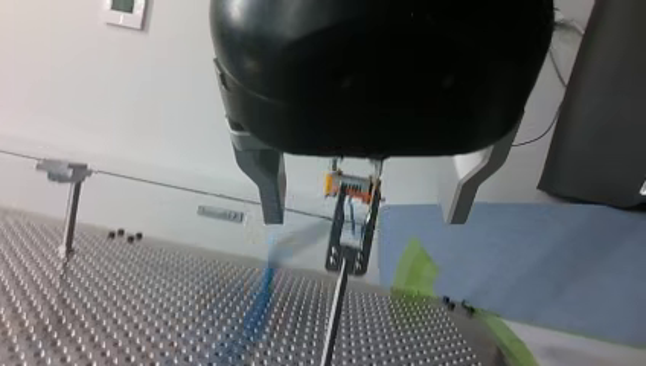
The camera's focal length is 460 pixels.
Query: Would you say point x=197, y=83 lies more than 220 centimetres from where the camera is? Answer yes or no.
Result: No
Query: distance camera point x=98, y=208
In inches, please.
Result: 47.4 inches
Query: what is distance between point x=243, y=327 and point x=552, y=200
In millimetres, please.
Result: 1156 millimetres
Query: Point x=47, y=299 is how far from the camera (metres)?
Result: 0.440 metres
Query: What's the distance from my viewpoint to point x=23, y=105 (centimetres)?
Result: 145.3 centimetres
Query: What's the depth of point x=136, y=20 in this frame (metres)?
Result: 1.418 metres
